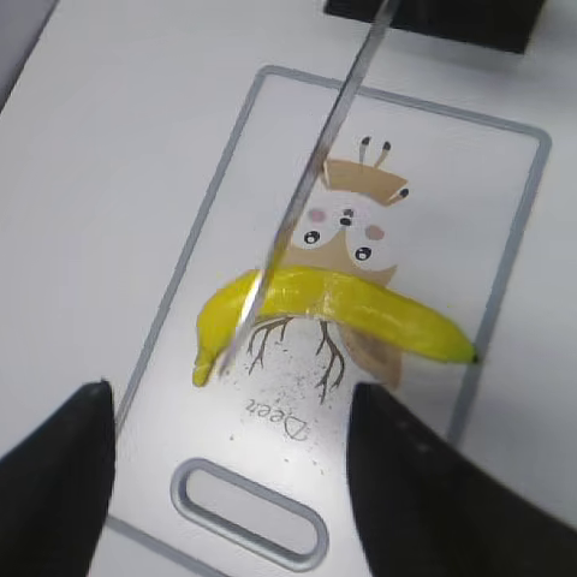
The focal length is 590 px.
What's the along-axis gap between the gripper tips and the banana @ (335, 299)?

10 in.

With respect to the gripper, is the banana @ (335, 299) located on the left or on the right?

Right.

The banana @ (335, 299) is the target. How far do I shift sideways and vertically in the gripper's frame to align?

Right 3 in and down 3 in.

